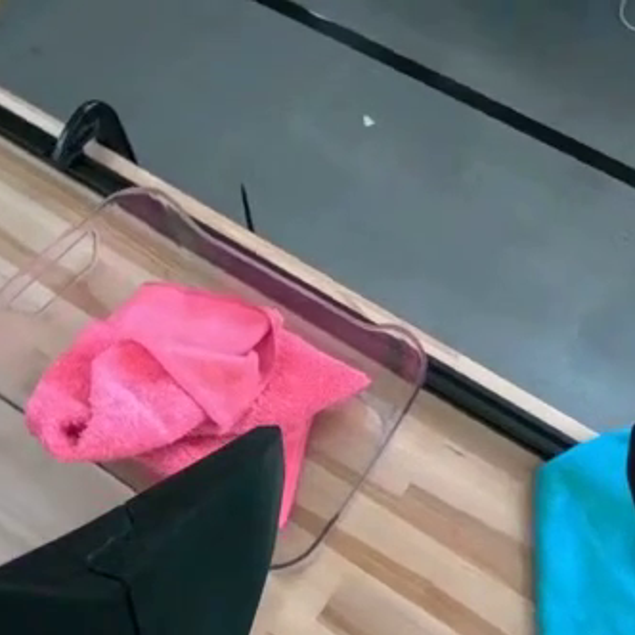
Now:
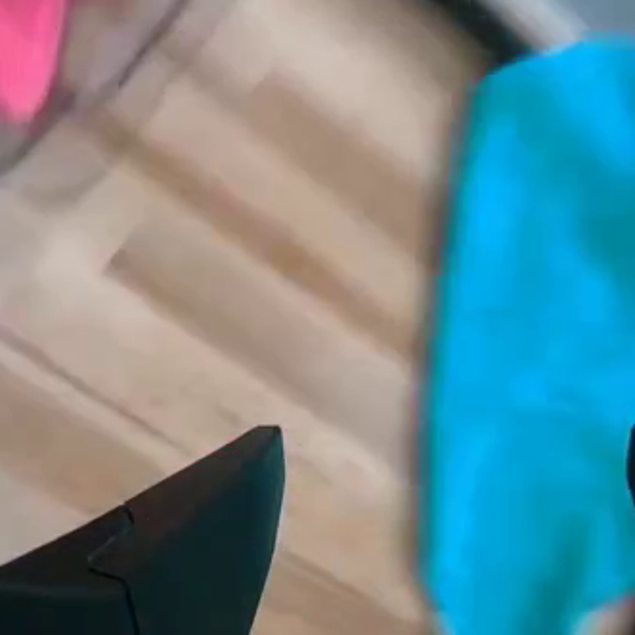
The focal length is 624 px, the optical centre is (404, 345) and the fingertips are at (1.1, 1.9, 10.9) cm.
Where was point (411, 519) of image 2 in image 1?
out of view
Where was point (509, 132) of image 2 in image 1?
[564, 499]
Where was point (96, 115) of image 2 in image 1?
[310, 517]
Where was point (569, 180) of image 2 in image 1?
[612, 525]
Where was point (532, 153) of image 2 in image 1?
[582, 510]
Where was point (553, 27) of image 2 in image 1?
[579, 431]
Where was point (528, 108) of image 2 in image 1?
[573, 481]
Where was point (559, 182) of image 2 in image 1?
[604, 526]
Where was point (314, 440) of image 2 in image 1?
out of view
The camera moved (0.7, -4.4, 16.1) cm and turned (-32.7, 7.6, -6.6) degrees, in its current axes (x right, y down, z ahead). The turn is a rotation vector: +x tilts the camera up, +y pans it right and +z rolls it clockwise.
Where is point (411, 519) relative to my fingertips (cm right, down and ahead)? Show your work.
Match in image 1: out of view, so can't triangulate
Estimated depth ≈ 30.9 cm
Right of the camera = (x - centre x) · depth / focal length = (411 - 404) · 30.9 / 624 = 0.3 cm
Down from the camera = (y - centre y) · depth / focal length = (519 - 345) · 30.9 / 624 = 8.6 cm
From the fingertips = (right, down, depth) - fingertips = (0.3, 8.6, 30.9) - (1.1, 1.9, 10.9) = (-0.8, 6.7, 20.0) cm
Would the fingertips close on that exact spot? no
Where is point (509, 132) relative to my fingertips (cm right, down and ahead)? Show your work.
Match in image 1: (564, 499)
Lens distortion: small
Without the rotation = (564, 499) rotated by (32.7, -7.6, 6.6) degrees = (481, 146)
Shift in x = 481 - 509 = -28 px
Pixels from centre = 481 - 404 = 77 px
Depth = (focal length · move right - pixels from centre · move ahead) / shift = (624 · 0.7 - 77 · 16.1) / (-28) = (436.8 - 1239.7) / (-28) = -802.9 / (-28) = 28.7 cm
Right of the camera = (x - centre x) · depth / focal length = (509 - 404) · 28.7 / 624 = 4.8 cm
Down from the camera = (y - centre y) · depth / focal length = (132 - 345) · 28.7 / 624 = -9.8 cm
From the fingertips = (right, down, depth) - fingertips = (4.8, -9.8, 28.7) - (1.1, 1.9, 10.9) = (3.7, -11.7, 17.8) cm
Would the fingertips close on that exact spot? no
